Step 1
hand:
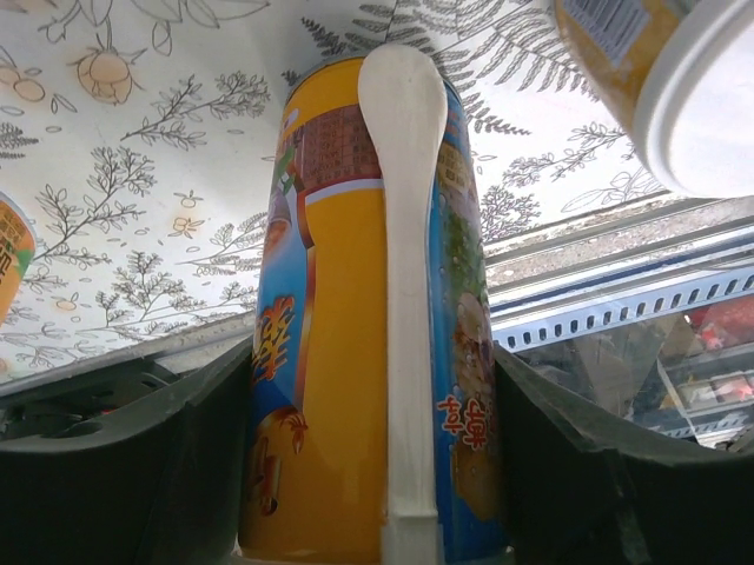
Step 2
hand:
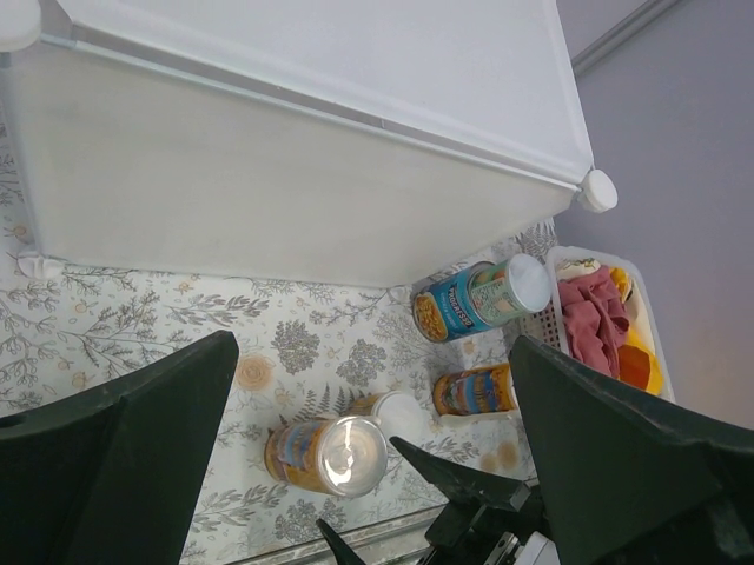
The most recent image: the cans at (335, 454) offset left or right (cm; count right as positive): -3
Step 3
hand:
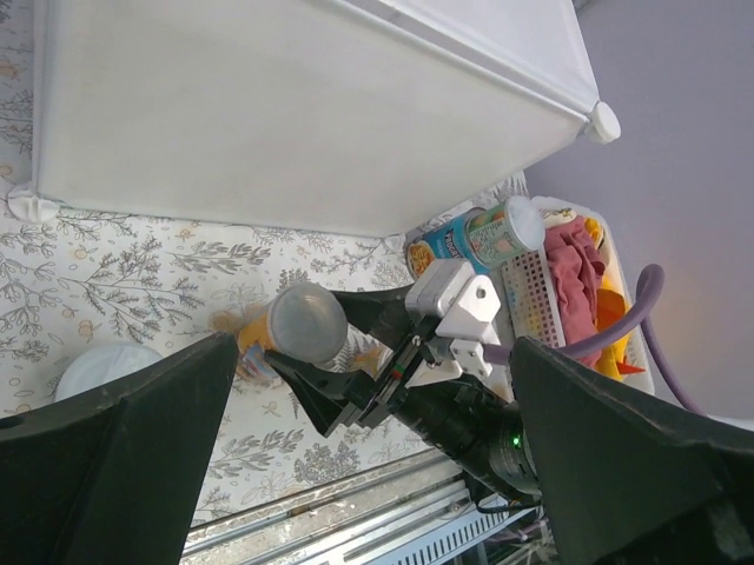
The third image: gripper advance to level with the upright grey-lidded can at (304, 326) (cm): 12
